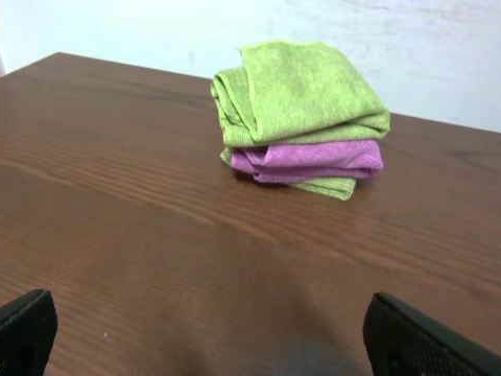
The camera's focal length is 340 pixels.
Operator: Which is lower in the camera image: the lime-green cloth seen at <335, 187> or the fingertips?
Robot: the fingertips
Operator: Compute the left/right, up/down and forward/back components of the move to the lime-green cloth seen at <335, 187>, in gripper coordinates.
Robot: right by 13.7 cm, down by 8.5 cm, forward by 25.4 cm
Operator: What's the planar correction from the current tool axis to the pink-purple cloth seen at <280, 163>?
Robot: right by 7.0 cm, down by 4.8 cm
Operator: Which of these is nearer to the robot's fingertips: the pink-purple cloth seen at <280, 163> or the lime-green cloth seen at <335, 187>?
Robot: pink-purple cloth
